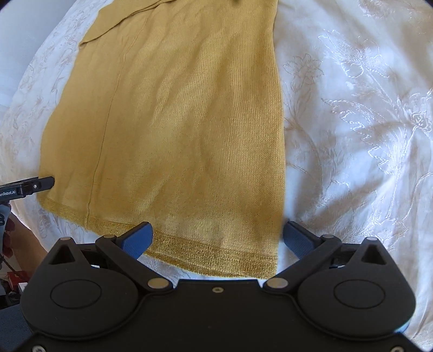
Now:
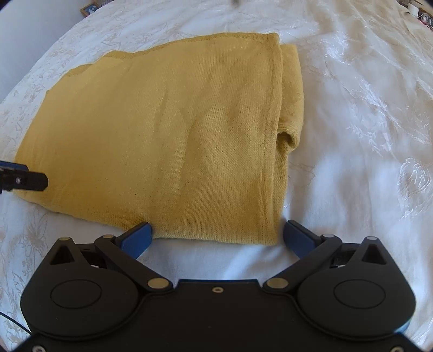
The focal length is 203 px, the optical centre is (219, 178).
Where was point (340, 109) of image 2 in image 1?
out of view
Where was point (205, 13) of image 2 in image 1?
out of view
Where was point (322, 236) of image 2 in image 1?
on the gripper
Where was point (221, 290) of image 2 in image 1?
on the gripper
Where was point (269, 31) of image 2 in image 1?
out of view
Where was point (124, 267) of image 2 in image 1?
on the gripper
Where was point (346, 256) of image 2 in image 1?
on the gripper
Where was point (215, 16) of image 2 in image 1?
out of view
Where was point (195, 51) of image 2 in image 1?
out of view
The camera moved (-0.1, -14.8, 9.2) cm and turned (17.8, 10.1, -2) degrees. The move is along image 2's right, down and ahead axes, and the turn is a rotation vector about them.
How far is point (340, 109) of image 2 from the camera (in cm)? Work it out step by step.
Match in image 1: out of view, so can't triangulate
Depth by eye ~ 14.7 cm
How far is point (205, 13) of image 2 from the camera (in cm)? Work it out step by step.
Match in image 1: out of view, so can't triangulate
Depth by eye ~ 28.8 cm
